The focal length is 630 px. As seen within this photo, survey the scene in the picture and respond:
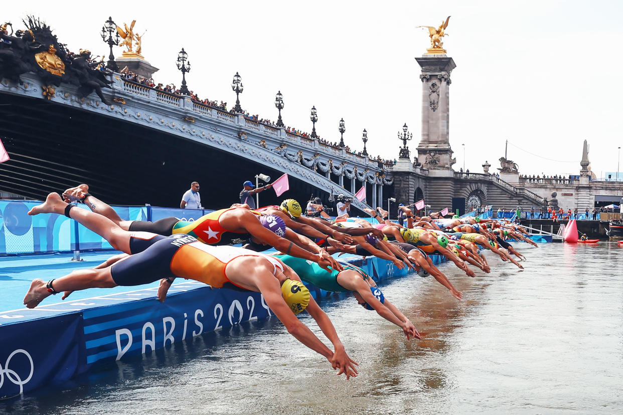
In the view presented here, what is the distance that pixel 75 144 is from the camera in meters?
43.3

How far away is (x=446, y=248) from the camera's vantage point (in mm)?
17594

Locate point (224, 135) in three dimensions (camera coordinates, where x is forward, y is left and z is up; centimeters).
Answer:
(4562, 632, 526)

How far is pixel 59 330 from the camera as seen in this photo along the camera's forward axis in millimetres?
7453

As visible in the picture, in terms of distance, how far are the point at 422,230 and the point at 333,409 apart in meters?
11.4

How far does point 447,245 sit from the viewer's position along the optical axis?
58.1 ft

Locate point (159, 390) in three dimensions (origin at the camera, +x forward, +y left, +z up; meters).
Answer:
(7.15, 1.73, -2.09)

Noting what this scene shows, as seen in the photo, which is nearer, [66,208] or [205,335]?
[66,208]

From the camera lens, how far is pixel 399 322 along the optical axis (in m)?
8.75

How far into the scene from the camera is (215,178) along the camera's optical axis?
5503cm

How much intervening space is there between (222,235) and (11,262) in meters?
8.81

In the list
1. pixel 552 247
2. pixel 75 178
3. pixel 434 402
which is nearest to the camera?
pixel 434 402

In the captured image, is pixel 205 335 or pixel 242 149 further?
pixel 242 149

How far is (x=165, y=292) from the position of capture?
8789 mm

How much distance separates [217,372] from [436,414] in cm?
294

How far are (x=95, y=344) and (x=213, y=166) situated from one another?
145 feet

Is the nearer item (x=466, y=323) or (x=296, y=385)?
(x=296, y=385)

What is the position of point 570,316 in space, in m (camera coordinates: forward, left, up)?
(12.84, -5.30, -2.22)

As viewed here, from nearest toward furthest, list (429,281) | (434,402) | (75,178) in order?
(434,402) < (429,281) < (75,178)

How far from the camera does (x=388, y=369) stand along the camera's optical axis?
8180 mm

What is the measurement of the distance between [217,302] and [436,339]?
3.71 meters

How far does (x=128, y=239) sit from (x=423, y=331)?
571 centimetres

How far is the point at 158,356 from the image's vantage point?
881 cm
